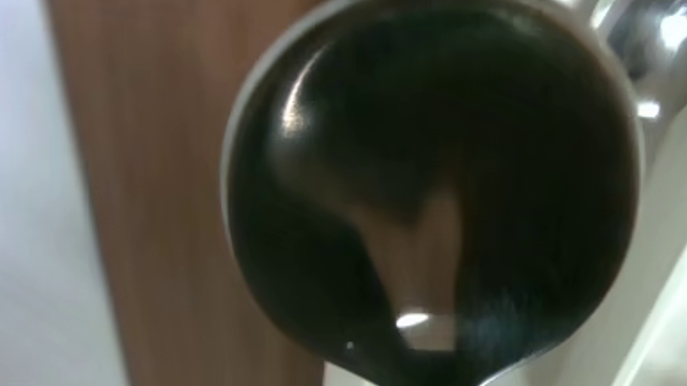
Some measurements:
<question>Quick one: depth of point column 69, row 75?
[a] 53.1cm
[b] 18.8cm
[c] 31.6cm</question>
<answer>c</answer>
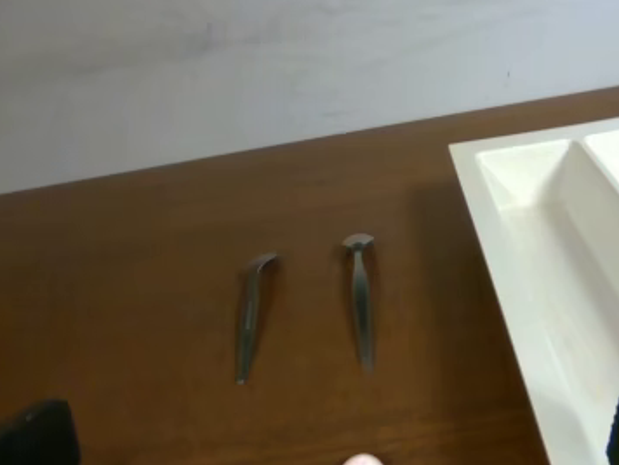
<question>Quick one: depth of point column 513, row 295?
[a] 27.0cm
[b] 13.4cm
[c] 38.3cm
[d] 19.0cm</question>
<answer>a</answer>
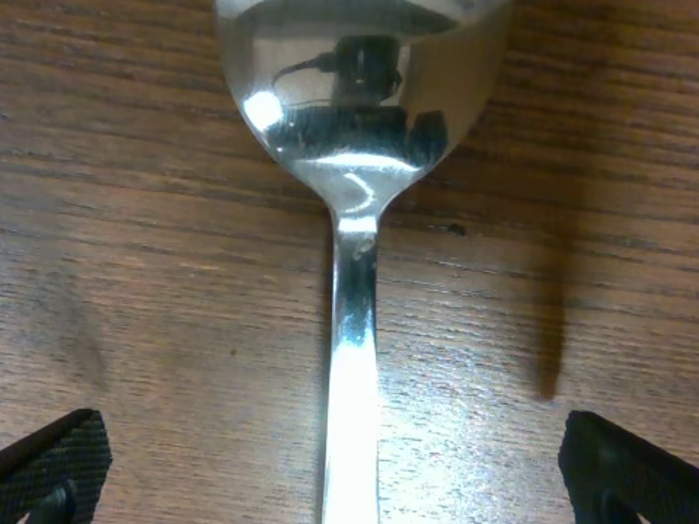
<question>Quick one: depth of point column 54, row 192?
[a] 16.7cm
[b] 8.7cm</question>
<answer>b</answer>
